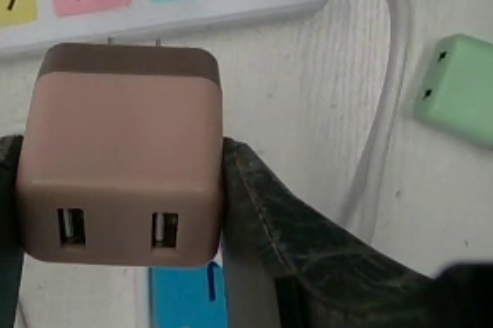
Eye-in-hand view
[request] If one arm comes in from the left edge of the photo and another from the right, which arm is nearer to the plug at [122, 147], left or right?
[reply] Left
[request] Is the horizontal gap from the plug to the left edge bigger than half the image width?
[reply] No
